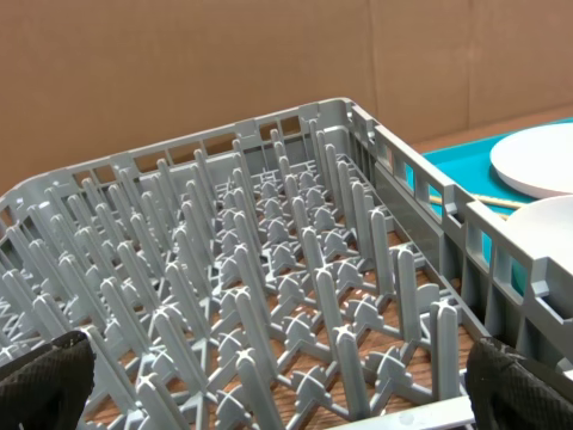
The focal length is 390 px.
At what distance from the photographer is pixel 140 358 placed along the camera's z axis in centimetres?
32.0

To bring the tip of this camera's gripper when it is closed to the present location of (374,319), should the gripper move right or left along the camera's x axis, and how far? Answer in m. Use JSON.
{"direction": "right", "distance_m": 0.069}

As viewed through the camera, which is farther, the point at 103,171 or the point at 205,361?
the point at 103,171

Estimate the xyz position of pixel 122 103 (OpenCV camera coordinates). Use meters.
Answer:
(-0.239, -0.163, 0.559)

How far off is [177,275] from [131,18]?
391 mm

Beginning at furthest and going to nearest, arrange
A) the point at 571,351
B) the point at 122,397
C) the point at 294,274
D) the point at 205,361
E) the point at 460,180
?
the point at 460,180 → the point at 294,274 → the point at 205,361 → the point at 122,397 → the point at 571,351

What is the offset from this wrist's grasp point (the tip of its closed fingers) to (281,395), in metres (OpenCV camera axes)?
(-0.001, 0.096, 0.182)

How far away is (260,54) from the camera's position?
1.762 feet

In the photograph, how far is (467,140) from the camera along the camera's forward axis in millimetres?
593

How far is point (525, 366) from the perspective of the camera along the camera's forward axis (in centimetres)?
7.6

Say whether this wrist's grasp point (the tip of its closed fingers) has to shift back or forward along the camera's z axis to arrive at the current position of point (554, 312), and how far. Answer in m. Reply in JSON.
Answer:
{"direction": "forward", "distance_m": 0.105}

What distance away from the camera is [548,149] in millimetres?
479

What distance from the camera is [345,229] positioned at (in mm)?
422

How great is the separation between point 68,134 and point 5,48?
0.435 feet

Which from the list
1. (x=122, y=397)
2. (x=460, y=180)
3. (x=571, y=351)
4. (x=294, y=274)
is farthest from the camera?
(x=460, y=180)

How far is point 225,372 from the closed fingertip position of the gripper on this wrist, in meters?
0.221

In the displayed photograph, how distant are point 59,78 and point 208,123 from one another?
0.706ft

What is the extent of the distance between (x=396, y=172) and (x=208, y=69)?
1.026 ft

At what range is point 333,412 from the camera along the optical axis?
9.75 inches

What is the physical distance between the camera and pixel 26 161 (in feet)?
1.958

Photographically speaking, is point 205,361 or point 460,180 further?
point 460,180

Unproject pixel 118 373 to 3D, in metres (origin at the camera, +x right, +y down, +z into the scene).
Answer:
(-0.117, 0.110, 0.266)

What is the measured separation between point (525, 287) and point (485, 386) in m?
0.154

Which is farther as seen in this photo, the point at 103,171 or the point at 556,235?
the point at 103,171

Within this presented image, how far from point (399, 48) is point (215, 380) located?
0.493m

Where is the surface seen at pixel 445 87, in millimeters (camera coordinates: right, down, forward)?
(240, -192, 587)

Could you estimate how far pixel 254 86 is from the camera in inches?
22.00
